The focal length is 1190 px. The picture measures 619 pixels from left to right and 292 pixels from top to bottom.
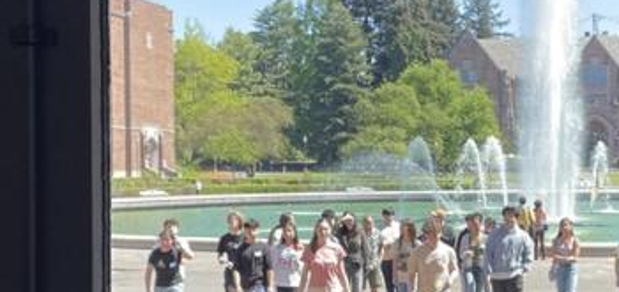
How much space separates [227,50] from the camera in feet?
241

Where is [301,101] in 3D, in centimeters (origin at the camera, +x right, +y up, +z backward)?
(-41, 254, -6933)

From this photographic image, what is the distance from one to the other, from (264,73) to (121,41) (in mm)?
16067

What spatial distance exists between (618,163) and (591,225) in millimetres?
29882

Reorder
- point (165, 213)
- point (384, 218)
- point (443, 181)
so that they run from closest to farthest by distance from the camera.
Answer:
point (384, 218) < point (165, 213) < point (443, 181)

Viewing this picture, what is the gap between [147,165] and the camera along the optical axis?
198 ft

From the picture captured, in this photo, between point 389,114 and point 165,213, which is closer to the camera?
point 165,213

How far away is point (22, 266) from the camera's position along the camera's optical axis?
1.95 meters

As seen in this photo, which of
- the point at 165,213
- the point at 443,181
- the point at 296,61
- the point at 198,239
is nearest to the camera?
the point at 198,239

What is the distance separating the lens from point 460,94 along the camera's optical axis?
64.0m

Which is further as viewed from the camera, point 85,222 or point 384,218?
point 384,218

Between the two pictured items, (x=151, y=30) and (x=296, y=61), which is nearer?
(x=151, y=30)

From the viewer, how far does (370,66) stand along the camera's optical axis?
7297cm

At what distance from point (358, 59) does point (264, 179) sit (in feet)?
41.8

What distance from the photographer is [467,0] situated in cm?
7952

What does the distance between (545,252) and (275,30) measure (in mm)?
50344

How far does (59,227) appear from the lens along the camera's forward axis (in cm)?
195

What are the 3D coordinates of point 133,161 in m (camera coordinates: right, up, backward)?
(-8.33, -0.78, -58.29)

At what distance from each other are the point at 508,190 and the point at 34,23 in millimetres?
35697

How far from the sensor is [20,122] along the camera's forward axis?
1.95 m

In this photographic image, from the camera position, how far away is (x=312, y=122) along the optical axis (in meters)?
67.7

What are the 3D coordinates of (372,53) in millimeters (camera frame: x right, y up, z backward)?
(3920, 5701, -74168)

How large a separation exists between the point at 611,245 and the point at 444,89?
127 ft
